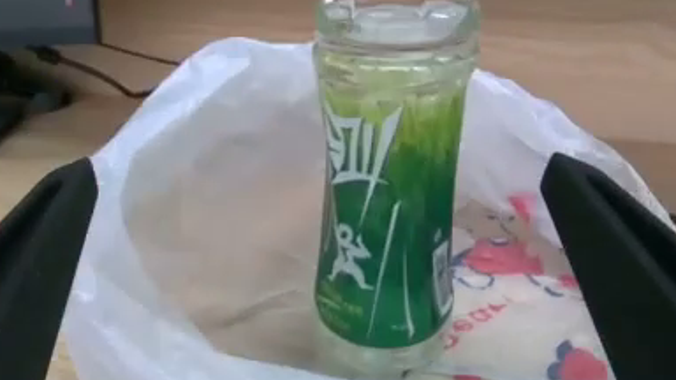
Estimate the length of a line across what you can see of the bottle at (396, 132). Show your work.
True span ≈ 5.4 cm
Endpoints: (326, 132), (460, 132)
Span in the image = 460 − 326 = 134 px
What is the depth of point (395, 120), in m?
0.221
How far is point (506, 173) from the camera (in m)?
0.362
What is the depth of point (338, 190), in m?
0.248
